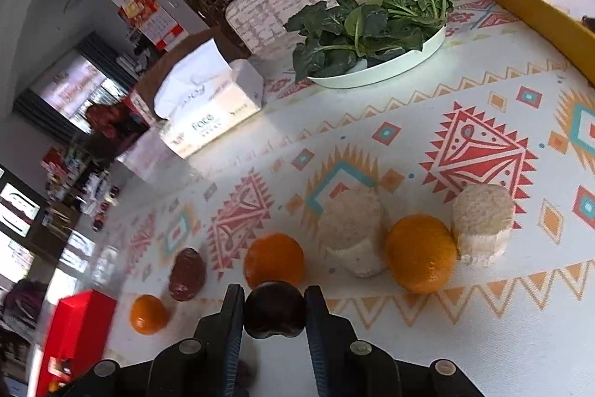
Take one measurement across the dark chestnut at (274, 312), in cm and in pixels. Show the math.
Actual span ≈ 2.1 cm
Opposite edges: (273, 282), (276, 334)
Apparent span = sqrt((276 - 273)^2 + (334 - 282)^2) = 52 px
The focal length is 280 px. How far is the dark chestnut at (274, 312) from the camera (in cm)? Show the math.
Depth = focal length * actual span / apparent span = 280 * 2.1 / 52 = 11.3 cm
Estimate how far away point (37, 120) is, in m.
3.811
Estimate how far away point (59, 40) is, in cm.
377.4
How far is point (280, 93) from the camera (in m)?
0.316
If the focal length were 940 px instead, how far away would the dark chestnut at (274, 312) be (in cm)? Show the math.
Depth = focal length * actual span / apparent span = 940 * 2.1 / 52 = 38.0 cm
